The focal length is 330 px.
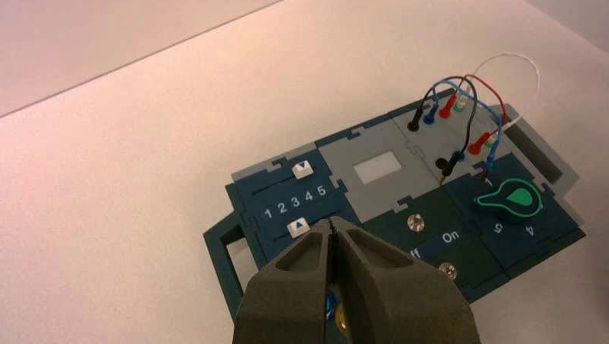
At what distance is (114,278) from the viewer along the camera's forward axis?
0.392 meters

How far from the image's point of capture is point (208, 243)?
324 mm

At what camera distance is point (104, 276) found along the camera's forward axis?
39.3 cm

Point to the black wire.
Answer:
(474,104)

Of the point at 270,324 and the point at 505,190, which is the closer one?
the point at 270,324

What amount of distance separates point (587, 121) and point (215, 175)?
1.850ft

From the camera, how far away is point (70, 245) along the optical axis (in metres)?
0.411

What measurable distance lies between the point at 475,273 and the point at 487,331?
10.6cm

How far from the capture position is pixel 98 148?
48.0 centimetres

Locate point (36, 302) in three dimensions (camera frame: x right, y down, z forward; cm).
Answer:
(-30.9, 15.1, 38.0)

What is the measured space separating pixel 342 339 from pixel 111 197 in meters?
0.349

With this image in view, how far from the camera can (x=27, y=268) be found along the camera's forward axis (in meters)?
0.399

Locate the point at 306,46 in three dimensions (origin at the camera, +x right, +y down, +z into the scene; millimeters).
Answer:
(4, -221, 581)

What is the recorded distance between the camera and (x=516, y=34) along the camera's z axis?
1.950ft

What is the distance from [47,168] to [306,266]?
0.521 metres

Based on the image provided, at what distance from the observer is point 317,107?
514 mm

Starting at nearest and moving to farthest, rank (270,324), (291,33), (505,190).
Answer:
(270,324) < (505,190) < (291,33)

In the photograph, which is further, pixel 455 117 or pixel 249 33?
pixel 249 33
